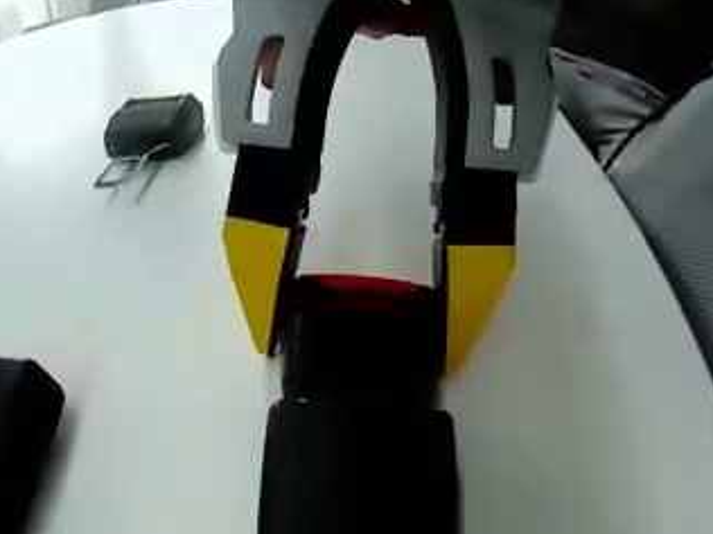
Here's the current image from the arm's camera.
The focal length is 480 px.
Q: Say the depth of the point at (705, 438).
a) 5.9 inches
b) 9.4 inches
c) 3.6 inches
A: a)
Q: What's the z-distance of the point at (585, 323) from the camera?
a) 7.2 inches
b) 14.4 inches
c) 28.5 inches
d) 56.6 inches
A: a)
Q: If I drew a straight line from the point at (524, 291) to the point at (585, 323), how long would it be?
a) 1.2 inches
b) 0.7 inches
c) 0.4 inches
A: a)
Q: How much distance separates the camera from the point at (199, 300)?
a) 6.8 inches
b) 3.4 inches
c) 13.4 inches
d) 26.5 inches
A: a)
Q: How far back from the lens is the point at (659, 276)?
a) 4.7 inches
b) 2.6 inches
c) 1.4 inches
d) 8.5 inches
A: d)
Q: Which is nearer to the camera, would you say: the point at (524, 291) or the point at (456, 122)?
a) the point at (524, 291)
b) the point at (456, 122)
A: b)
